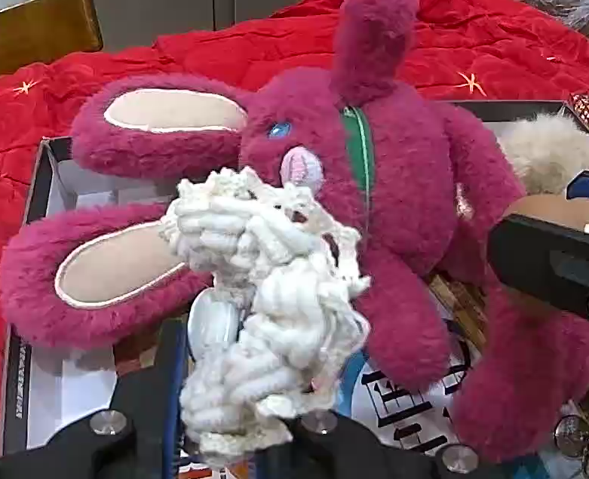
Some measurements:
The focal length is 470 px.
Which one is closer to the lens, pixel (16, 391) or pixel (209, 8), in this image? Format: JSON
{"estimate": "pixel (16, 391)"}
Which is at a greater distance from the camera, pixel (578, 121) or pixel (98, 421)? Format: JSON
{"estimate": "pixel (578, 121)"}
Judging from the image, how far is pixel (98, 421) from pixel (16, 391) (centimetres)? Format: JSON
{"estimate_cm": 8.0}
